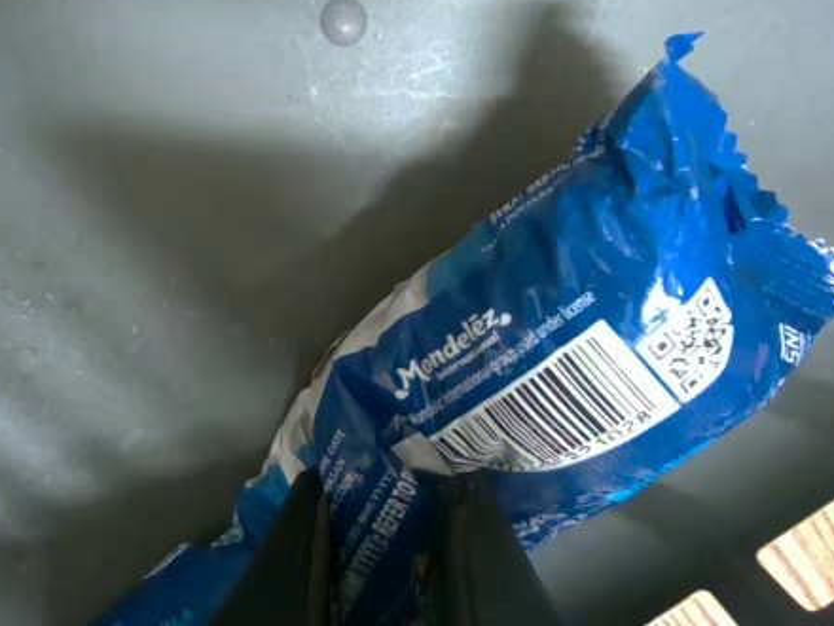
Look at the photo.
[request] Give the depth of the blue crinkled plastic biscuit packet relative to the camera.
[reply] around 7.4 cm
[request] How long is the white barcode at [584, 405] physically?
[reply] around 2.4 cm
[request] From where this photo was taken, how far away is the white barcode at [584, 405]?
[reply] around 7.8 cm
